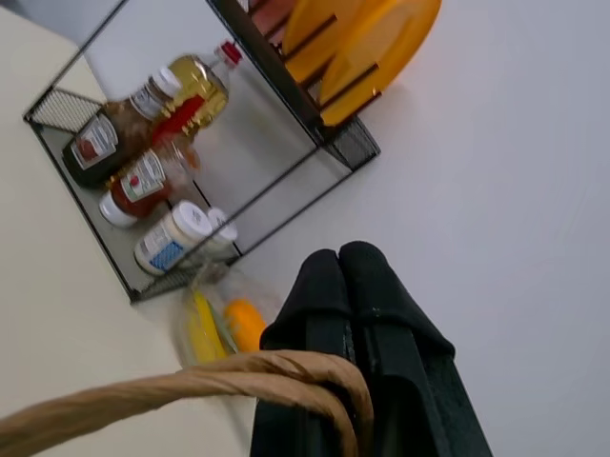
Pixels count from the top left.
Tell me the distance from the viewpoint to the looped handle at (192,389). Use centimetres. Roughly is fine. I'd estimate 7 centimetres.
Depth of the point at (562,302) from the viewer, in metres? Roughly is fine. Looks like 0.48 metres.
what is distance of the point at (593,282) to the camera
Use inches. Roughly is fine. Maybe 18 inches.
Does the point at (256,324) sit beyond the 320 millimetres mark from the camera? yes
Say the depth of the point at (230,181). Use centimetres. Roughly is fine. Maybe 64 centimetres.
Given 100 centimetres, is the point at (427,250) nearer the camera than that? yes
